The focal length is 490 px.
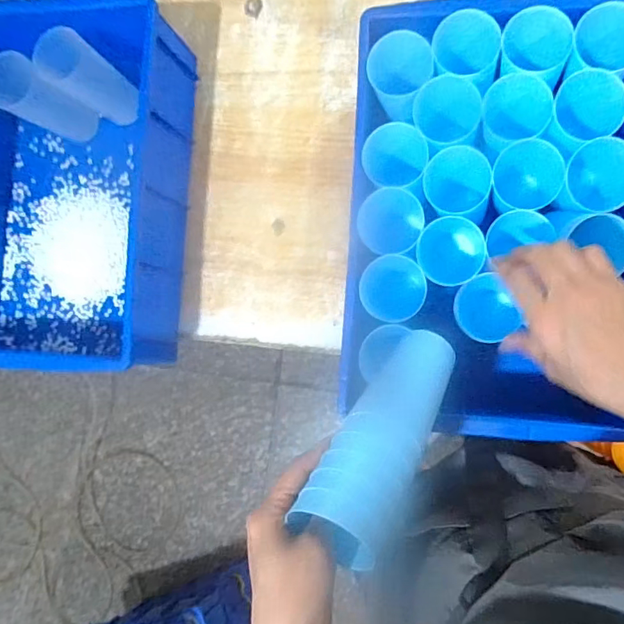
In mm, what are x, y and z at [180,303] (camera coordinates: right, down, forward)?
(-153, -6, 621)

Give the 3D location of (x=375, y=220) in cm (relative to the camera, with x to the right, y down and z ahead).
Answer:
(6.5, -8.6, 46.9)

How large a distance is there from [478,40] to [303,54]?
24.2 centimetres

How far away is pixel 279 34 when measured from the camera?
0.65m

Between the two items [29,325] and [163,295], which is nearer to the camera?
[163,295]

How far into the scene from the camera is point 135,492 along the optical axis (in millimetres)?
1449

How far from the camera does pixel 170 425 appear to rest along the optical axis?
1.42m

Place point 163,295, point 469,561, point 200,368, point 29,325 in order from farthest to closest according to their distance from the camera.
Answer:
point 200,368 → point 29,325 → point 163,295 → point 469,561

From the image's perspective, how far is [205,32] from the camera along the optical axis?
2.214ft

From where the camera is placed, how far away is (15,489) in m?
1.53

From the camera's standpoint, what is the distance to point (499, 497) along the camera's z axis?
1.348 ft

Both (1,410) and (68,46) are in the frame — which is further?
(1,410)

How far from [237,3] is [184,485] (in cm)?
115.5

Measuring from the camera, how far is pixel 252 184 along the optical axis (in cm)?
62.0

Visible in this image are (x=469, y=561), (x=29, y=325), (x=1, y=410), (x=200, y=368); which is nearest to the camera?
(x=469, y=561)

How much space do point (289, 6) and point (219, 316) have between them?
398 millimetres

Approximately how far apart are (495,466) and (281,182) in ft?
1.33

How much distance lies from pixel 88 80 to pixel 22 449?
125.6cm

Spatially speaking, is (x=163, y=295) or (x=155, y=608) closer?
(x=163, y=295)

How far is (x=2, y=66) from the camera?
2.018 feet

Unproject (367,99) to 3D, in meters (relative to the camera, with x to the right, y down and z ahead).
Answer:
(0.059, -0.207, 0.490)

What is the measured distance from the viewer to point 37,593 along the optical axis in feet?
4.83

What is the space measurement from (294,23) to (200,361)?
0.94m
